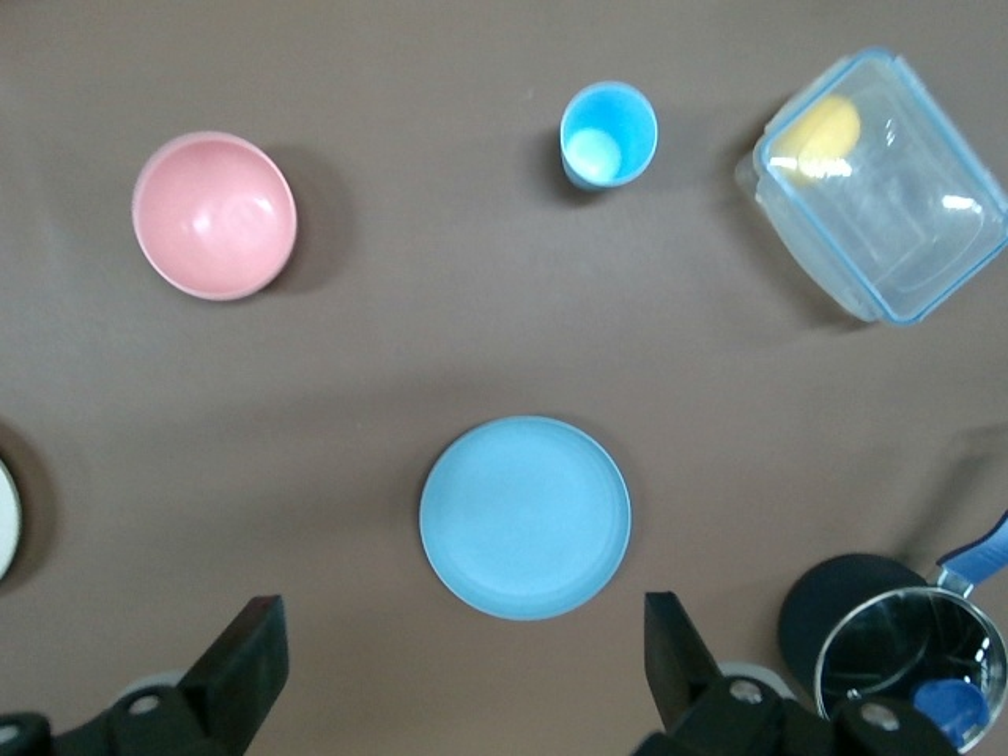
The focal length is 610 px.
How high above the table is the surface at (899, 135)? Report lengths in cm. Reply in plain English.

Its height is 5.0 centimetres.

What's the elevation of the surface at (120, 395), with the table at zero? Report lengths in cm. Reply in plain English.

It's 0.0 centimetres up.

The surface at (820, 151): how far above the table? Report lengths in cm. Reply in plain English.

It's 6.0 centimetres up.

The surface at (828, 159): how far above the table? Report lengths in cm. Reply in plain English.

It's 5.9 centimetres up.

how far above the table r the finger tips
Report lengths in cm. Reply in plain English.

I'd estimate 42.0 centimetres.

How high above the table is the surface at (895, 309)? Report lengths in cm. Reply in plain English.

Its height is 5.9 centimetres.

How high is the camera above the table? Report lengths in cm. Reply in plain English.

It's 57.5 centimetres up.

